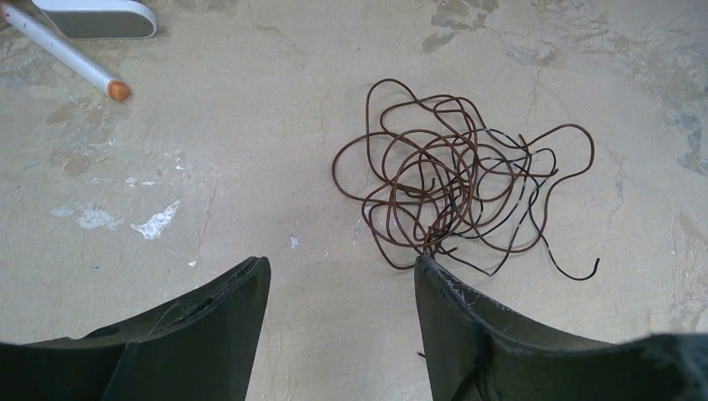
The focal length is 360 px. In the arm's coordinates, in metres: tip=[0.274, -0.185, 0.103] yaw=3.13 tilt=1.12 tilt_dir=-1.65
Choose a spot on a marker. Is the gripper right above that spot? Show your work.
Marker: at (37, 32)
Where the gripper would land: (325, 281)
Offset right in the image: about -0.192 m
Offset up in the image: about 0.153 m
Image right, in the arm's axes = (cos(yaw), sin(yaw)) = (cos(3.13), sin(3.13)) = (-1.000, 0.012)
Image up, in the arm's axes = (-sin(yaw), cos(yaw)) = (-0.012, -1.000)
Move = offset right * image right + offset up * image up = -0.192 * (-1.000, 0.012) + 0.153 * (-0.012, -1.000) = (0.190, -0.155) m
New position = tip + move = (0.274, -0.185) + (0.190, -0.155) = (0.464, -0.340) m
Distance to move = sqrt(0.190^2 + (-0.155)^2) = 0.245 m
Lined up (within 0.02 m)? 0.245 >= 0.02, so no
